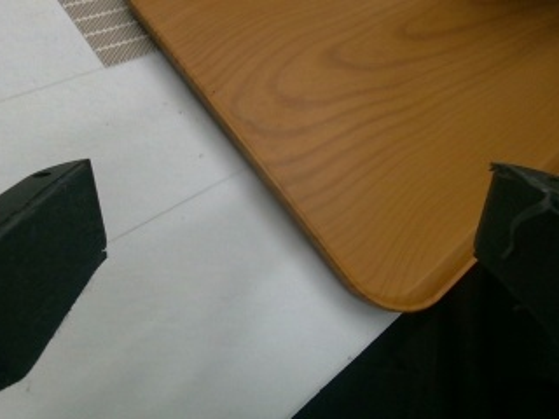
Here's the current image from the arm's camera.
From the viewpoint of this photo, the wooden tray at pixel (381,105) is 24.5 centimetres away.
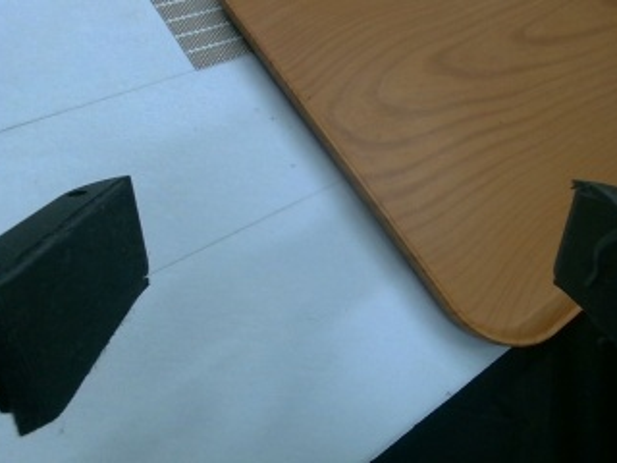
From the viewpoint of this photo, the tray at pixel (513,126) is 23.4 centimetres away.
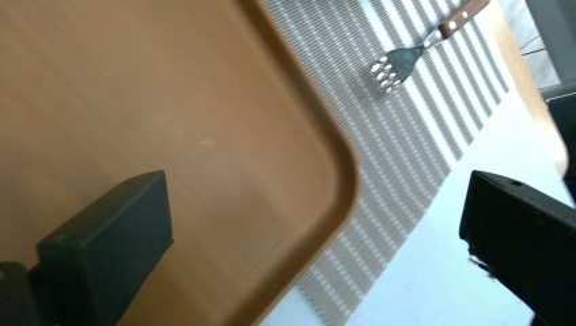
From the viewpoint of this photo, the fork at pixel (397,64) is 20.6 centimetres away.
